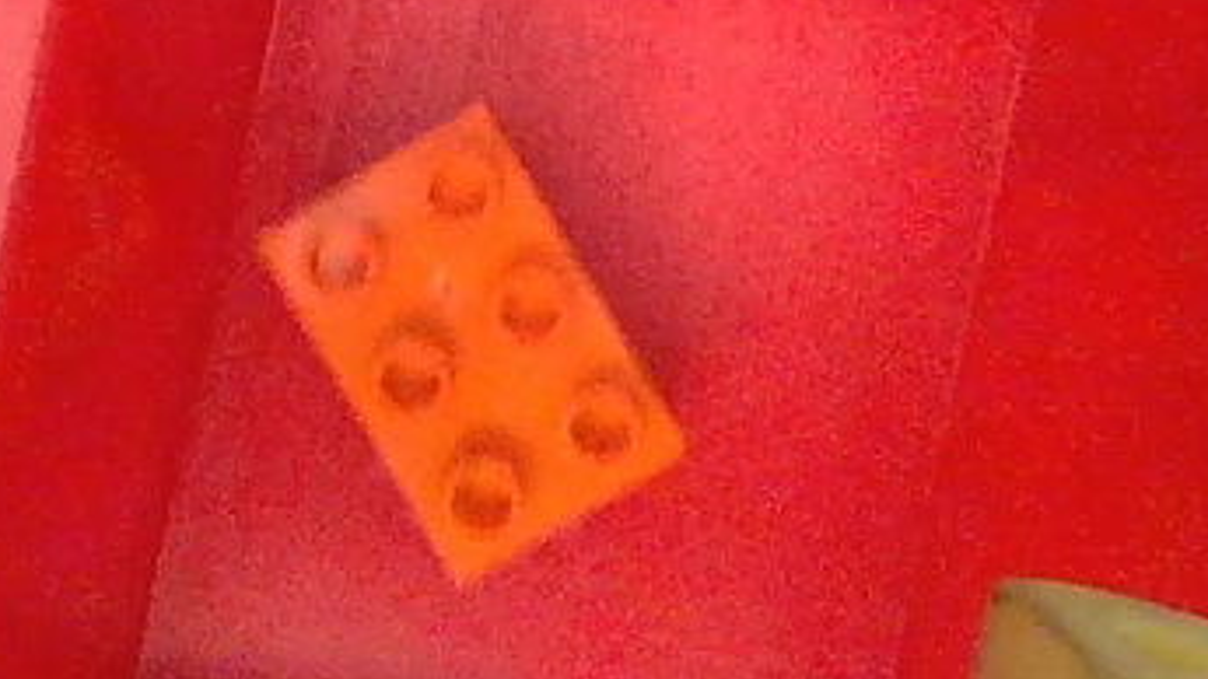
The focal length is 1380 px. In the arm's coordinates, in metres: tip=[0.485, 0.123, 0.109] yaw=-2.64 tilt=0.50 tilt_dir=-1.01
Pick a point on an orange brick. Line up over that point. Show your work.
Orange brick: at (474, 334)
Where the gripper would land: (484, 478)
Offset right in the picture ≈ -0.002 m
Offset up in the picture ≈ 0.016 m
Picture right, in the arm's axes = (cos(yaw), sin(yaw)) = (cos(-2.64), sin(-2.64)) = (-0.877, -0.481)
Picture up, in the arm's axes = (-sin(yaw), cos(yaw)) = (0.481, -0.877)
Move = offset right × picture right + offset up × picture up = -0.002 × (-0.877, -0.481) + 0.016 × (0.481, -0.877) = (0.009, -0.013) m
Goal = tip + move = (0.485, 0.123) + (0.009, -0.013) = (0.494, 0.110) m
Length of the move = √(0.009² + (-0.013)²) = 0.016 m
Already lined up (within 0.02 m)? 0.016 < 0.02, so yes
